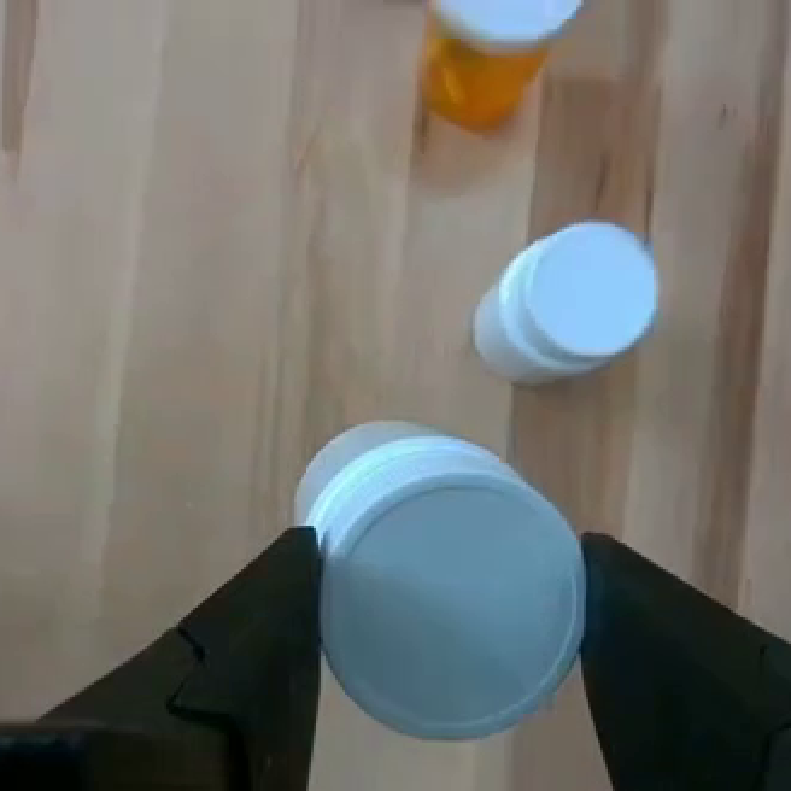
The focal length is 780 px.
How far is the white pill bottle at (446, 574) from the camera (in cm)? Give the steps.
Actual size ≈ 4.4 cm
Edge pixels: (420, 426), (477, 740)
Size in pixels = √((477 − 420)² + (740 − 426)²) = 319 px
Depth = focal length × actual size / size in pixels = 780 × 4.4 / 319 = 10.8 cm
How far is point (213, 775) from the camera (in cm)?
6.1
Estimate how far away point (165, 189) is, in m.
0.270
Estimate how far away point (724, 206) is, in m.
0.278
